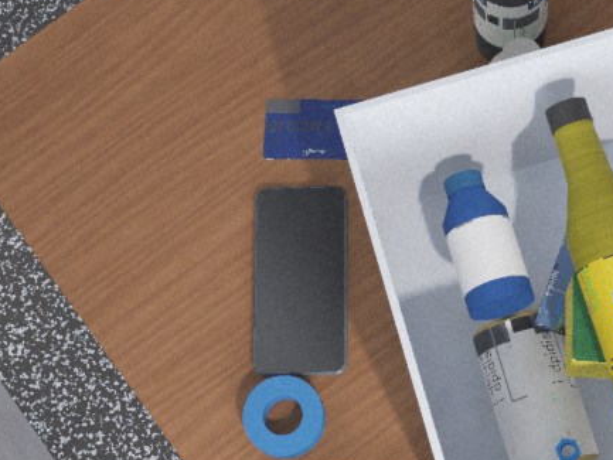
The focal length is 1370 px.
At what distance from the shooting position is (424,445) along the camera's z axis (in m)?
1.080

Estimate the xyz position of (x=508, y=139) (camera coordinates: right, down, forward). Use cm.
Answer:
(15.7, -7.0, 106.0)

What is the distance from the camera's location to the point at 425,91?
932mm

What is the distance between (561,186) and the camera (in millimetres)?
1124

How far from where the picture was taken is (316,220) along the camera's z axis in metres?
1.139

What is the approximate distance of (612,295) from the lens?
2.955ft

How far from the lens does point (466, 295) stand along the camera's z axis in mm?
1010

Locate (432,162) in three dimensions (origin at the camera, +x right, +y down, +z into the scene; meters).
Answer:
(0.098, -0.053, 1.064)

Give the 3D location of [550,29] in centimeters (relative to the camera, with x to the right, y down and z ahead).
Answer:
(20.8, -17.2, 116.9)

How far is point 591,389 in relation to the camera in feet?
3.515

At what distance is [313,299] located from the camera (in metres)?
1.119

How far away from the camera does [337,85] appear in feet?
3.872
